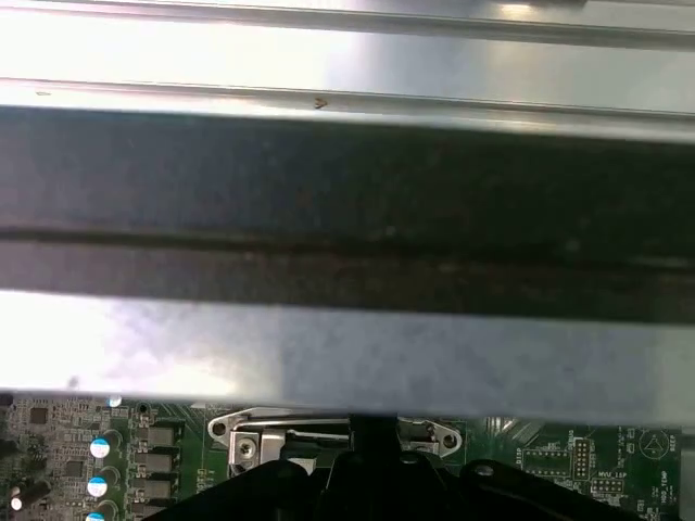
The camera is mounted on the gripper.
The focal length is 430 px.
- Is pixel (260, 486) set back farther from the camera than pixel (323, 433)? Answer yes or no.
- no
- Is the distance from the camera to pixel (489, 448) smaller than the distance from the camera to pixel (336, 46)? Answer yes or no.
- yes
- what's the gap in depth from pixel (382, 424) to pixel (206, 442)
Give it in cm.
- 3.7 cm
- For this image, determine the depth of pixel (595, 495). Give it in cm.
- 17.5 cm
